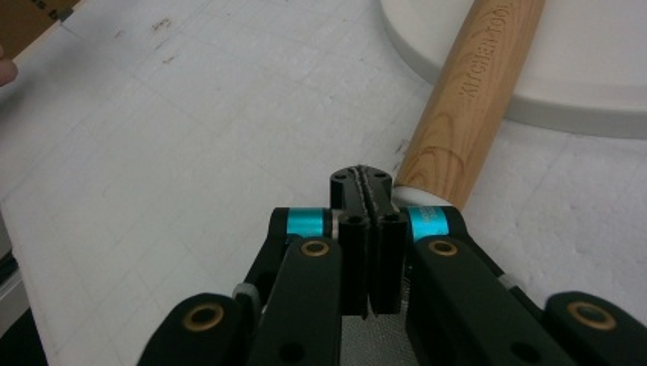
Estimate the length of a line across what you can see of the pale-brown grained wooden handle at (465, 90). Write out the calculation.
Real size ≈ 2.4 cm
Opposite edges: (438, 79), (505, 108)
Size in pixels = sqrt((505 - 438)^2 + (108 - 79)^2) = 73 px
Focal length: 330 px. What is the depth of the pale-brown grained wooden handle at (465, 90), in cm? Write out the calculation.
Distance = focal length * real size / size in pixels = 330 * 2.4 / 73 = 10.8 cm
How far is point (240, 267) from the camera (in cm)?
13.2
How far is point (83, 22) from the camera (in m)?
0.336
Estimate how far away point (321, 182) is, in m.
0.138
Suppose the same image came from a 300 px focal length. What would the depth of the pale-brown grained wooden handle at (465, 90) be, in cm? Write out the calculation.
Distance = focal length * real size / size in pixels = 300 * 2.4 / 73 = 9.9 cm
